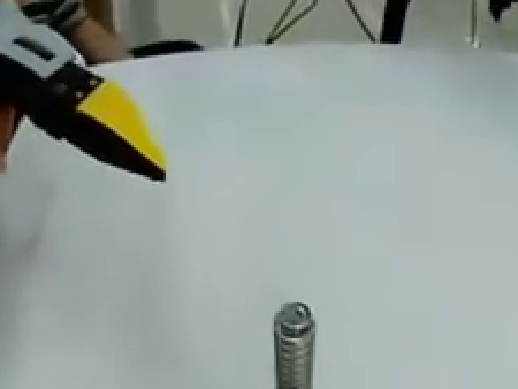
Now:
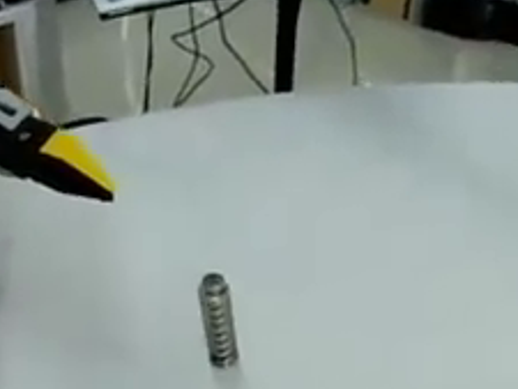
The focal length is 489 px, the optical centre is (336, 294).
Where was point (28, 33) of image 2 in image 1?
out of view
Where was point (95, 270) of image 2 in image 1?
[148, 237]
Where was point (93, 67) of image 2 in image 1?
out of view
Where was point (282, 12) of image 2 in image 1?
out of view
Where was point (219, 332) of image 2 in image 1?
[294, 371]
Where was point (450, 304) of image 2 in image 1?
out of view
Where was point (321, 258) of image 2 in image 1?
[421, 263]
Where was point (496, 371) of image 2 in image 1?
out of view
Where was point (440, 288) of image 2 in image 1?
out of view
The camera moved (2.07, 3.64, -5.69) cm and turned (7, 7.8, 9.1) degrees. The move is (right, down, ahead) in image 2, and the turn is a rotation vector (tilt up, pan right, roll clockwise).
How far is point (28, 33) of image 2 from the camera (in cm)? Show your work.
Same point in image 1: out of view, so can't triangulate
Depth ≈ 143.3 cm
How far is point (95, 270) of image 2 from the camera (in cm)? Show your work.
Same point in image 1: (148, 237)
Lens distortion: too large to triangulate
Depth ≈ 31.3 cm
